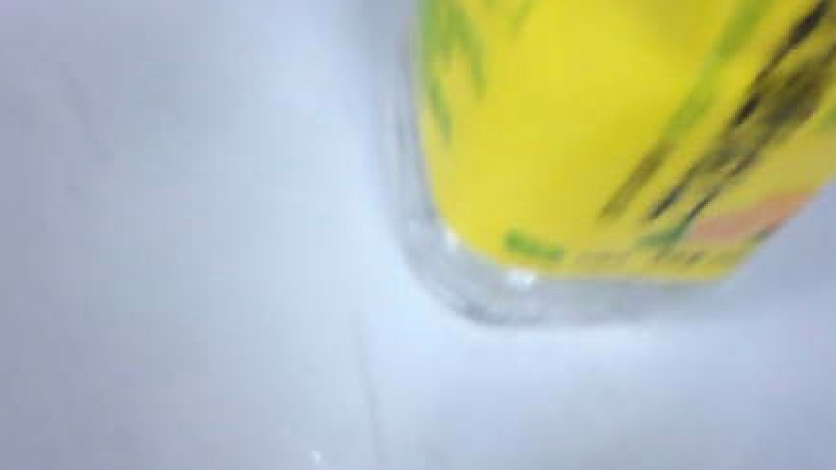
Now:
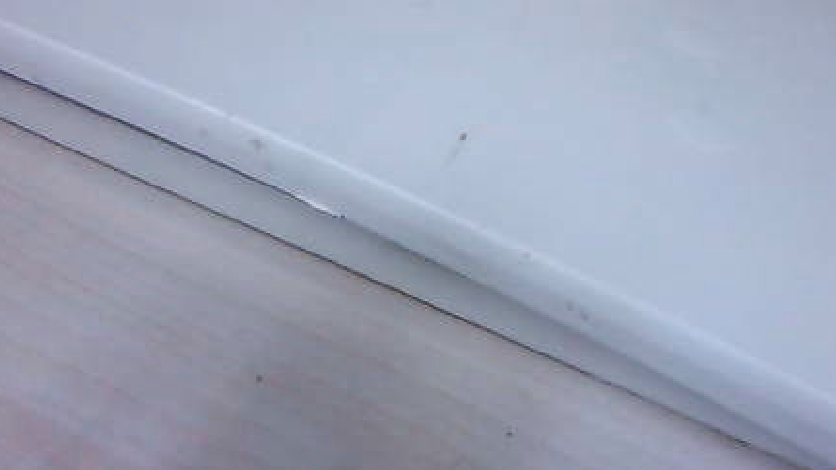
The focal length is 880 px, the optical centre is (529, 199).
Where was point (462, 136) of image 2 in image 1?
out of view
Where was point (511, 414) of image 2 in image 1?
out of view
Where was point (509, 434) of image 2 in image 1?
out of view
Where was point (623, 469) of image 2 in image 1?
out of view
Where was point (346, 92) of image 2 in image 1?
out of view
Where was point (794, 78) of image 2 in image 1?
out of view
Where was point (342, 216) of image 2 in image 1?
out of view
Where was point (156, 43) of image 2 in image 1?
out of view
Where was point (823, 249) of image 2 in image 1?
out of view
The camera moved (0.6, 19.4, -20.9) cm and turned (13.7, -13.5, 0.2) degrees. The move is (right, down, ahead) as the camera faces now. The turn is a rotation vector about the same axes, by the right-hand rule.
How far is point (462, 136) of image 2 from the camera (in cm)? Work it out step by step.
Match in image 1: out of view, so can't triangulate
Depth ≈ 20.5 cm
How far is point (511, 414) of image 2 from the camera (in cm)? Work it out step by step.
Match in image 1: out of view, so can't triangulate
Depth ≈ 18.3 cm
